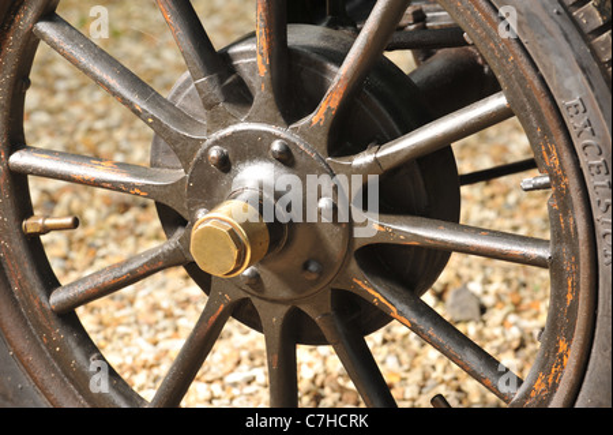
**Which of the metal spoke @ (458, 239) and the small stone @ (463, 306) is at the greater distance from the camera?**
small stone

**Determine the additional camera distance of the spot at pixel (395, 364) over the spot at pixel (335, 142). In m, please.**
0.50

**How far away does the axle nut @ (229, 239) sit from the point where this was shot, in m?**
1.20

